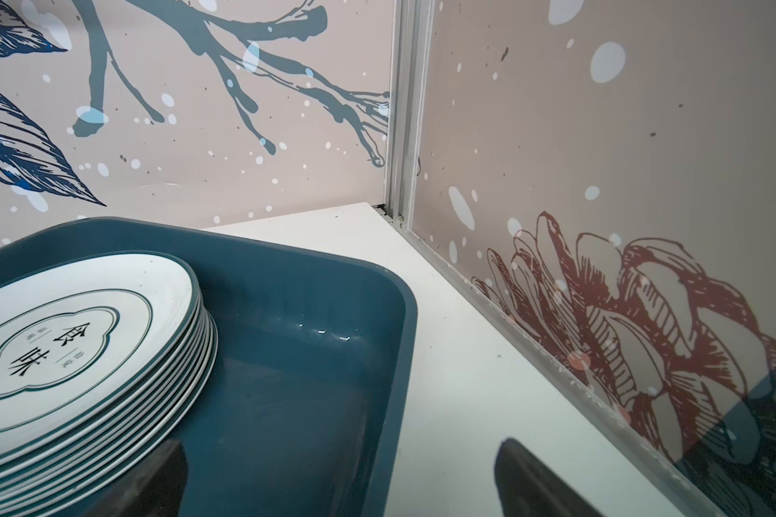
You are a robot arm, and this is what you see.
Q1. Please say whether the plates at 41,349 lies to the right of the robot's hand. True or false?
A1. False.

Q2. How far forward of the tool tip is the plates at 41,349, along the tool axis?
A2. 10.3 cm.

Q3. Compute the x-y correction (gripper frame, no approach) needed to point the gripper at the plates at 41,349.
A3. Left 19.5 cm / down 4.5 cm.

